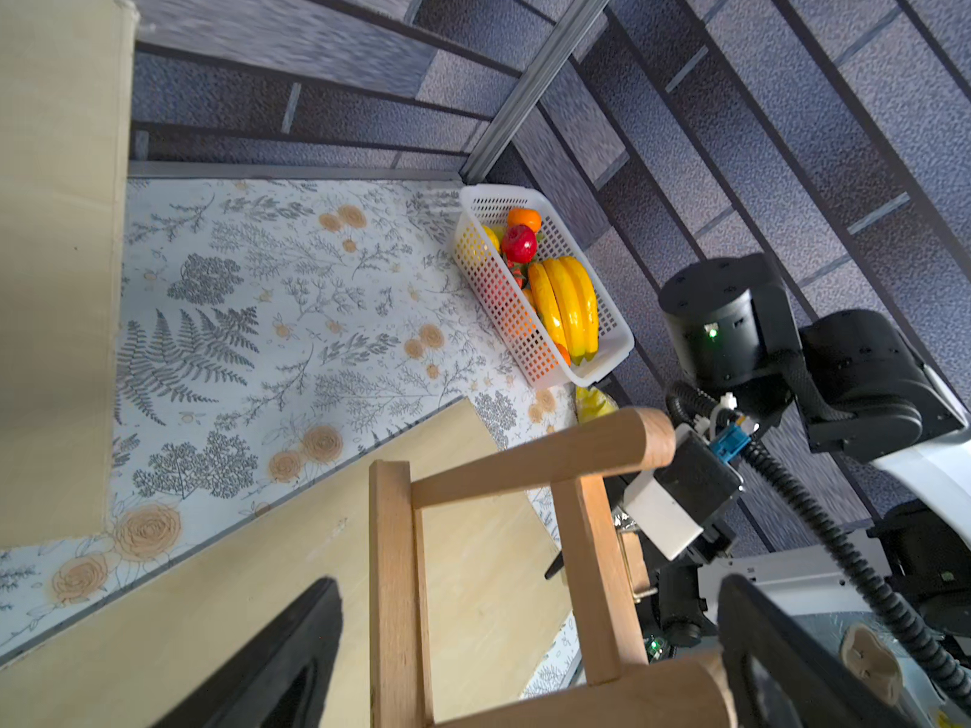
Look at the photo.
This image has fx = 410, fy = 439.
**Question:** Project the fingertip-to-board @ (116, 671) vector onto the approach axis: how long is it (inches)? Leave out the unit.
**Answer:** 3.9

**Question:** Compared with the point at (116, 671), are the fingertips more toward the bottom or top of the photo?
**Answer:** top

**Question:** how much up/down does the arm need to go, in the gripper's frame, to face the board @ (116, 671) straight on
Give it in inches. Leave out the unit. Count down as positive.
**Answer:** 8.5

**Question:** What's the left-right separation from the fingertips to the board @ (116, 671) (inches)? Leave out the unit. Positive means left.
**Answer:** 11.1

